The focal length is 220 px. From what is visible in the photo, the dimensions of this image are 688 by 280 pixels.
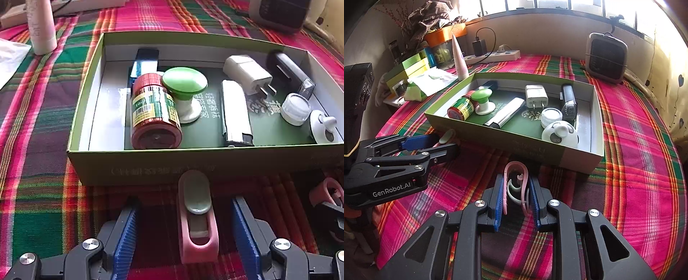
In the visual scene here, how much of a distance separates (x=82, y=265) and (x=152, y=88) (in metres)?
0.12

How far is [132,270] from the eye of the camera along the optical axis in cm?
10.4

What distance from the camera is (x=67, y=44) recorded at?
9.65 inches

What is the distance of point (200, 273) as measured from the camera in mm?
106

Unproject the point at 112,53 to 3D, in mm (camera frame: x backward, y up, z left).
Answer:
(-212, 90, 62)

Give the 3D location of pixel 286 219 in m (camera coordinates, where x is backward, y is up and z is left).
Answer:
(-0.128, -0.053, -0.076)

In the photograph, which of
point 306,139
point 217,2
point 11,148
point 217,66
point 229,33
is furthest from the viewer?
point 217,2

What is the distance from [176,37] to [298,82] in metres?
0.13

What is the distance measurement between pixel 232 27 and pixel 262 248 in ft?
1.12

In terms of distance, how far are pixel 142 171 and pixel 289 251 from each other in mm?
85

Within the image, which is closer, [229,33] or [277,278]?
[277,278]

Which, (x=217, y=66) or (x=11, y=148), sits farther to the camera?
(x=217, y=66)

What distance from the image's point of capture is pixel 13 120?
0.16 metres

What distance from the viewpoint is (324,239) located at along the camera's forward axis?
0.389 ft

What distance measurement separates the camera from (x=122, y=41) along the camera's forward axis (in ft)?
0.67

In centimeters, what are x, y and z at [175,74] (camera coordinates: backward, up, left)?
(-16.0, 4.8, -0.2)

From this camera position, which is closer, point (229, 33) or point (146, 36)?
point (146, 36)

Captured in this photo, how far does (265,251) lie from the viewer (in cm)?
7.0

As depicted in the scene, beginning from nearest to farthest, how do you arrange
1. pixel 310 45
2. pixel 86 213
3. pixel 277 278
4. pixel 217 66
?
pixel 277 278 → pixel 86 213 → pixel 217 66 → pixel 310 45

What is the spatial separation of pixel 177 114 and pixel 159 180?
4.2cm

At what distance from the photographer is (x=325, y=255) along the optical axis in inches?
4.36

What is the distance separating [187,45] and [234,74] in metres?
0.06

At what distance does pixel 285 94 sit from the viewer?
0.700 ft
